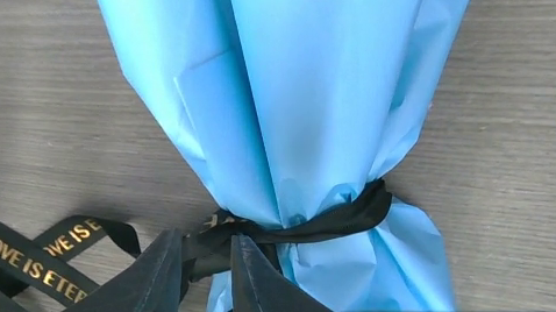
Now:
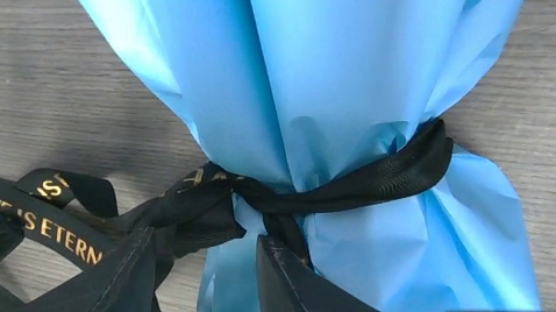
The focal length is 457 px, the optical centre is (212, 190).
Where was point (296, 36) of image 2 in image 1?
[281, 127]
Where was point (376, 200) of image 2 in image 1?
[337, 235]
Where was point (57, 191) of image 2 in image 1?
[86, 234]
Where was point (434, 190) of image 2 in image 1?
[377, 228]
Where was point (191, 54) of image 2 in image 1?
[212, 136]
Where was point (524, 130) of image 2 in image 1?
[444, 189]
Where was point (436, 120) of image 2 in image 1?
[379, 180]
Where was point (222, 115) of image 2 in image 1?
[231, 177]
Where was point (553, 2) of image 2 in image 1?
[456, 101]
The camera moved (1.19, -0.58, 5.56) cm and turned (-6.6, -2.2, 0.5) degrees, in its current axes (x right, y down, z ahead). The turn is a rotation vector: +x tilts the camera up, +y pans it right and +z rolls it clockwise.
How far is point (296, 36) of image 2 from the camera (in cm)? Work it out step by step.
Match in image 1: (281, 127)
Lens distortion: small
Corrected for the turn = (281, 127) rotated by (6.6, 2.2, -0.5) degrees = (300, 71)
Parallax in y = 71 - 36 = 35 px
Pixels from centre = 71 - 190 = -119 px
Depth = (focal length * move down - pixels from centre * move ahead) / parallax = (457 * (-0.58) - (-119) * 5.56) / 35 = (-265.06 - (-661.64)) / 35 = 396.58 / 35 = 11.3 cm
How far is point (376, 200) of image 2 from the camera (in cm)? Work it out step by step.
Match in image 1: (337, 235)
Lens distortion: small
Corrected for the turn = (337, 235) rotated by (6.6, 2.2, -0.5) degrees = (356, 181)
Parallax in x = 356 - 376 = -20 px
Pixels from centre = 356 - 212 = 144 px
Depth = (focal length * move right - pixels from centre * move ahead) / parallax = (457 * 1.19 - 144 * 5.56) / (-20) = (543.83 - 800.64) / (-20) = -256.81 / (-20) = 12.8 cm
